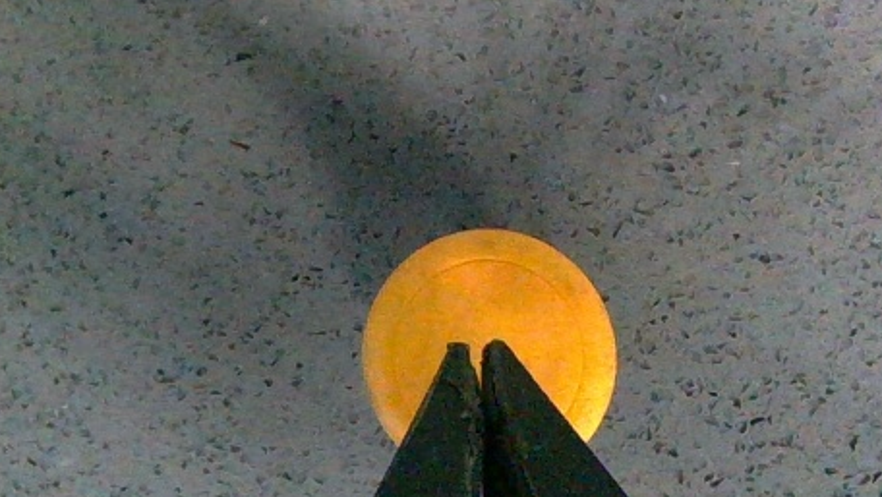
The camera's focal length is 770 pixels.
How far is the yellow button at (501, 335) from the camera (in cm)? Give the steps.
Actual span ≈ 3.8 cm
Opposite edges: (364, 337), (613, 334)
Apparent span = √((613 - 364)² + (337 - 334)²) = 249 px
Depth = focal length × actual span / apparent span = 770 × 3.8 / 249 = 11.8 cm
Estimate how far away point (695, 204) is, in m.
0.190
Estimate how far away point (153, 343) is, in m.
0.196
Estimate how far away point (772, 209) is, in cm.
18.8
